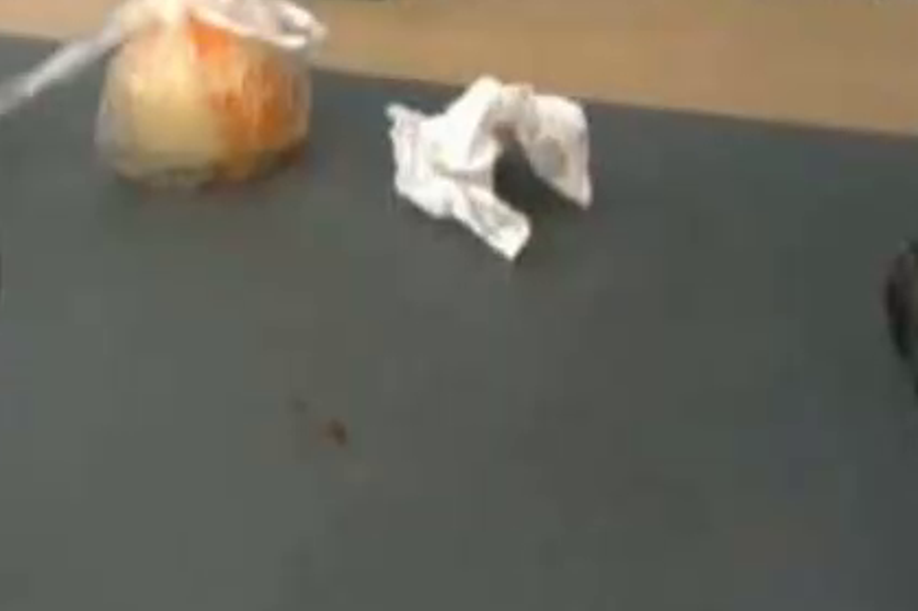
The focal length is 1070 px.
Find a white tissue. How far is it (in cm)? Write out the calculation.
Pixel: (448, 154)
Endpoints: (394, 178), (588, 160)
Apparent size = √((588 − 394)² + (178 − 160)²) = 195 px
Physical size ≈ 8.1 cm
Depth = focal length × physical size / apparent size = 1070 × 8.1 / 195 = 44.4 cm
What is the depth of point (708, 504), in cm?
30.5
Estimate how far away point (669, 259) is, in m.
0.417
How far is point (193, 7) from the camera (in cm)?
48.3
